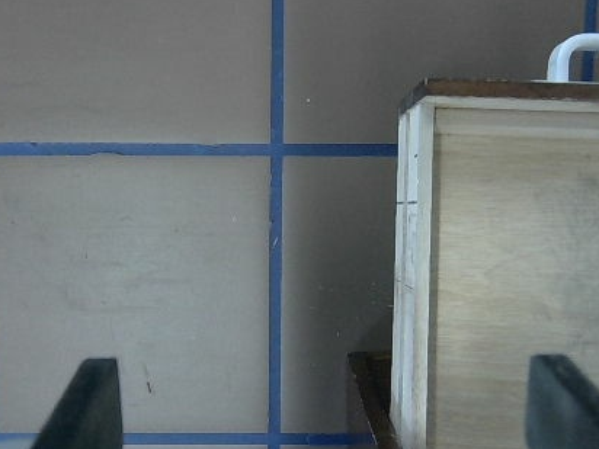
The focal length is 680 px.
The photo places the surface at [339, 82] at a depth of 52.3cm.
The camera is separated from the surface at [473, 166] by 42.8cm.
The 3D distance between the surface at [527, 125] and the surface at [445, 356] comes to 15.0cm.
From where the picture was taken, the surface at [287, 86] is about 52.2cm away.
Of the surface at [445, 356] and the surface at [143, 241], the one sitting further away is the surface at [143, 241].
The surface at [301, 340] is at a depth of 55.2cm.
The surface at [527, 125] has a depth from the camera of 41.3cm.
